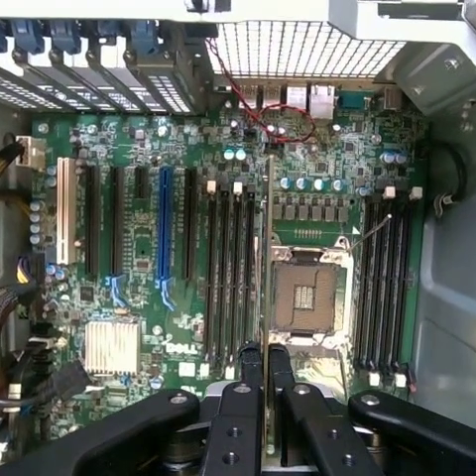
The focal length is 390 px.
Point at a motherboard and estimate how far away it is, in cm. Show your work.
Location: (193, 237)
Edge pixels: (44, 276), (419, 247)
Size in the image = sqrt((419 - 44)^2 + (276 - 247)^2) = 376 px
True size ≈ 30.8 cm
Distance = focal length * true size / size in the image = 390 * 30.8 / 376 = 31.9 cm
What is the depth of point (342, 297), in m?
0.319
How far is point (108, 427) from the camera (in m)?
0.087
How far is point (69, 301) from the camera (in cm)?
33.4
